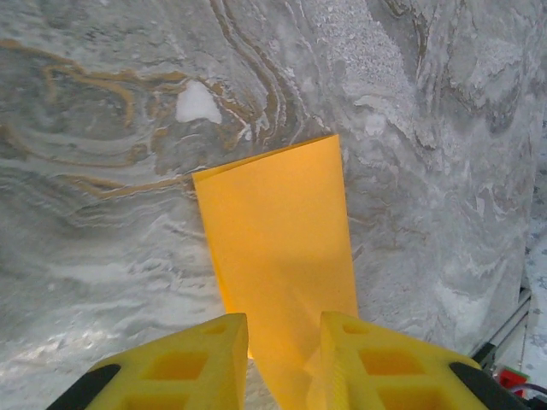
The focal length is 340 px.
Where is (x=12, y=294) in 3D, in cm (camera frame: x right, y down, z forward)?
(-8.9, 3.0, 11.1)

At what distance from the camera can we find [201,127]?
0.481 feet

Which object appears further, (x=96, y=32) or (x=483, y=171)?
(x=483, y=171)

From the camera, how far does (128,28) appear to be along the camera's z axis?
0.122 metres

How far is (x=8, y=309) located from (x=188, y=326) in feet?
0.229

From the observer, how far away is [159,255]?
0.467 feet

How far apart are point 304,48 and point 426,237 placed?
0.680 ft

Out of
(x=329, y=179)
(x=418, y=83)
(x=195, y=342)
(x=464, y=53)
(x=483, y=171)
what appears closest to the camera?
(x=195, y=342)

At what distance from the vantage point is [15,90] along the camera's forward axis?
10.4 centimetres

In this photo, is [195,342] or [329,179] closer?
[195,342]

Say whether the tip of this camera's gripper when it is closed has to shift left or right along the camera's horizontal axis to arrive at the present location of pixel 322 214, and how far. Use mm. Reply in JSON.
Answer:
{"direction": "right", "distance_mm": 26}

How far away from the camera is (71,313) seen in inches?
4.84

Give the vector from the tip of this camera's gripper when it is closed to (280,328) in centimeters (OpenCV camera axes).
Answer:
(0.0, 3.5, 9.8)

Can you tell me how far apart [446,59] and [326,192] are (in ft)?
0.605

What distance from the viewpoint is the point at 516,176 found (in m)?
0.461

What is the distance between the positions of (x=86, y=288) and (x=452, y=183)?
1.047ft

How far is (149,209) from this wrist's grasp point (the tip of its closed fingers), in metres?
0.077

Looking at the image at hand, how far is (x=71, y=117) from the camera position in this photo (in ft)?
0.376

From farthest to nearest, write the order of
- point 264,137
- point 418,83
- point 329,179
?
1. point 418,83
2. point 329,179
3. point 264,137

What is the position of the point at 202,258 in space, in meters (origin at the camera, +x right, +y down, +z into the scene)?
(-0.035, 0.025, 0.156)

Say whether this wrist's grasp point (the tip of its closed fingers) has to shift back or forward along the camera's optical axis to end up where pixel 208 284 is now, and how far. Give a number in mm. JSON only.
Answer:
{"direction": "forward", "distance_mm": 67}

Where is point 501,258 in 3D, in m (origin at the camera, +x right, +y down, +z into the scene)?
(0.316, 0.075, 0.469)

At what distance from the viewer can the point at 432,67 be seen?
270 mm

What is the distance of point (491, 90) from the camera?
361mm

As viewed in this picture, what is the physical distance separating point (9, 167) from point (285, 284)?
0.445 ft

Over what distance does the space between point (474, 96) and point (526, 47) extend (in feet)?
0.551

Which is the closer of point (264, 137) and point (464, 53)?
point (264, 137)
